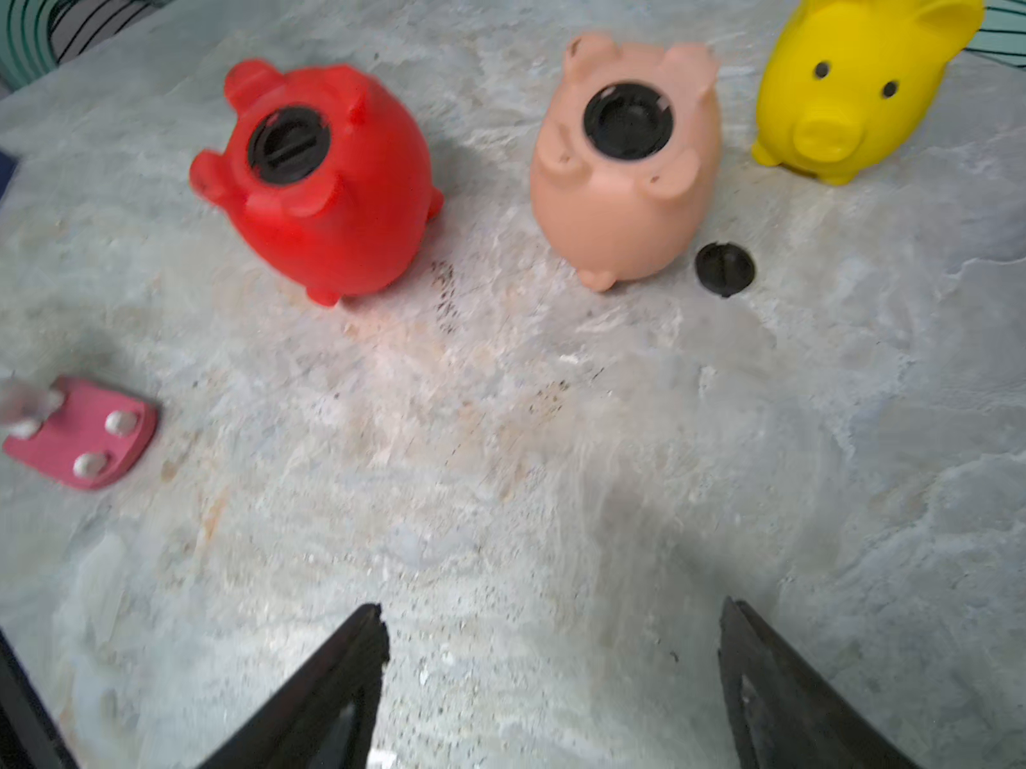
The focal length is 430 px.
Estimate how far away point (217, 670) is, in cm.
20.3
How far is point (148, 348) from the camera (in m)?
0.27
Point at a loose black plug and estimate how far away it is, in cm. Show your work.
Position in the image: (724, 268)
Edges: (698, 281), (750, 255)
Apparent size = √((750 - 698)² + (281 - 255)²) = 58 px
Physical size ≈ 3.8 cm
Distance = focal length · physical size / apparent size = 430 · 3.8 / 58 = 28.2 cm
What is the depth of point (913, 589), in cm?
21.0
